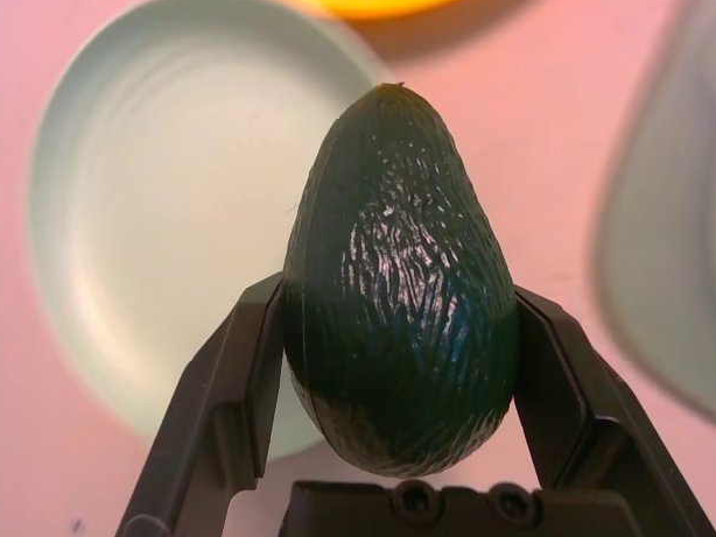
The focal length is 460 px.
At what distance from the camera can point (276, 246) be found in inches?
7.88

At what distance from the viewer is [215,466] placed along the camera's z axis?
0.255ft

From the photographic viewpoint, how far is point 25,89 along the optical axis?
0.24 m

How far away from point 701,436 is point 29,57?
0.34 m

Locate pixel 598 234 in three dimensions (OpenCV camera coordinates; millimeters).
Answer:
(84, -12, 159)

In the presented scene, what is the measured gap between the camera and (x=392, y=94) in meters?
0.11

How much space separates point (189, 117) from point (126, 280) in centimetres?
8.7

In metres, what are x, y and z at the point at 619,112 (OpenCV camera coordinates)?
(0.088, -0.052, 0.153)

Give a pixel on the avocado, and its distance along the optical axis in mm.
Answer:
(397, 274), 90 mm

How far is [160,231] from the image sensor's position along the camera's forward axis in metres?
0.22

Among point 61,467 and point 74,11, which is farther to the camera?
point 61,467

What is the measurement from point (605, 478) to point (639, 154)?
11.5 cm

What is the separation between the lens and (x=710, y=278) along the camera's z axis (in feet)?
0.49

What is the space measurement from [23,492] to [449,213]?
332mm

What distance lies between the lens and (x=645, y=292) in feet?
0.51

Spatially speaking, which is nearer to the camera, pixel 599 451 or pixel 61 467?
pixel 599 451

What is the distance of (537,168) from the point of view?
165 millimetres

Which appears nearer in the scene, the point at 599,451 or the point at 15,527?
the point at 599,451
